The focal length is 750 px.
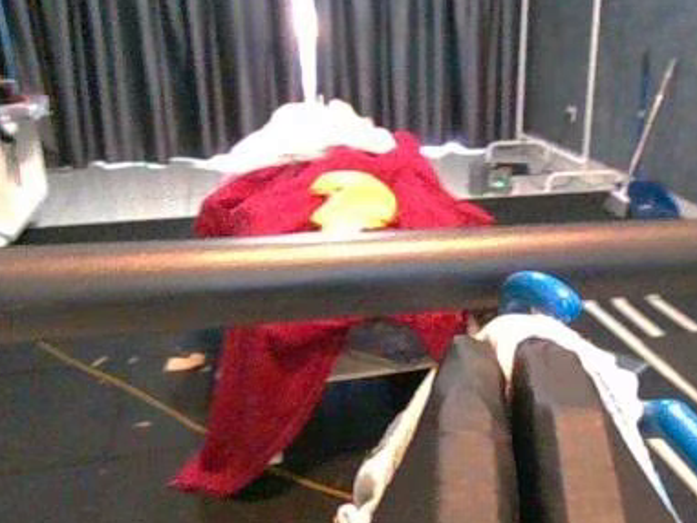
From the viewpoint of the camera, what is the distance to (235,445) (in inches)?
55.01

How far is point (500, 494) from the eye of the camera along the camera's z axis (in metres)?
0.065

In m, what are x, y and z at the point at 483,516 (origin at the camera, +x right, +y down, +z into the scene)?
(0.012, 0.022, 0.063)

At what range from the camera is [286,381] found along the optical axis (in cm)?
129.6

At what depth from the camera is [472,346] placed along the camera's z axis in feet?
0.331

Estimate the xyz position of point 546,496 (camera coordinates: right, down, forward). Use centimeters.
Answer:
(1.8, 2.1, 6.5)

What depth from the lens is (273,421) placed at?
1328 mm

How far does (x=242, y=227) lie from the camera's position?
153.4 centimetres

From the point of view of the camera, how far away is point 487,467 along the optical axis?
6.7cm

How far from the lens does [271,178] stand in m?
1.777

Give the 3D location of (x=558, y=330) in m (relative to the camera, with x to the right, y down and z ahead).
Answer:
(0.030, 0.010, 0.103)

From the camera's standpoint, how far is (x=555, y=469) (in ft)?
0.218
